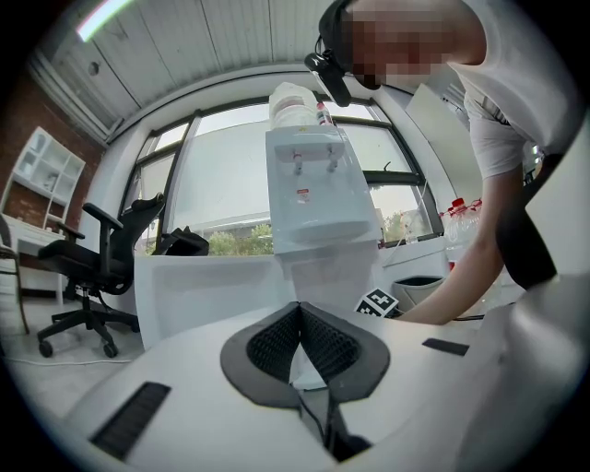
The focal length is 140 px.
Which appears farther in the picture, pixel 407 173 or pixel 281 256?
pixel 407 173

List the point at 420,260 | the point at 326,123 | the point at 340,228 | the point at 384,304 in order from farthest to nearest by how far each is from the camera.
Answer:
the point at 420,260 > the point at 326,123 > the point at 340,228 > the point at 384,304

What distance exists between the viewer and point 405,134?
1.187m

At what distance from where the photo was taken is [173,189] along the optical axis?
3.501 ft

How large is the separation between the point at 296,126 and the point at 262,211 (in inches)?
28.63

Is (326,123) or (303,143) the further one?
(326,123)

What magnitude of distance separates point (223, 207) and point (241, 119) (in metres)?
1.227

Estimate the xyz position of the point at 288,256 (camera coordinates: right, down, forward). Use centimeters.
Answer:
(-2.0, 5.5, 35.6)

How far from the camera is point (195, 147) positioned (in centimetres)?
125.1

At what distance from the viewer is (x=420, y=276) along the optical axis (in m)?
0.590

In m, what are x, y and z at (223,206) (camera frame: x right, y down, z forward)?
(-0.605, -0.240, 1.079)

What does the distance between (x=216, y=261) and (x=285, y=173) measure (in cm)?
32.0

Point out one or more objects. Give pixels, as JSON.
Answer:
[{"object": "water dispenser", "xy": [313, 189]}, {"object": "office chair", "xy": [93, 277]}]

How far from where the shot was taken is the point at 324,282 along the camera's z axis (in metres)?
0.375

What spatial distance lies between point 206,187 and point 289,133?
106.6 cm

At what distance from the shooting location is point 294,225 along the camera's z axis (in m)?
0.353

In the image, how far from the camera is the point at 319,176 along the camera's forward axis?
16.16 inches

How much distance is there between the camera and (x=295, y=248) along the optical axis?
1.088 ft
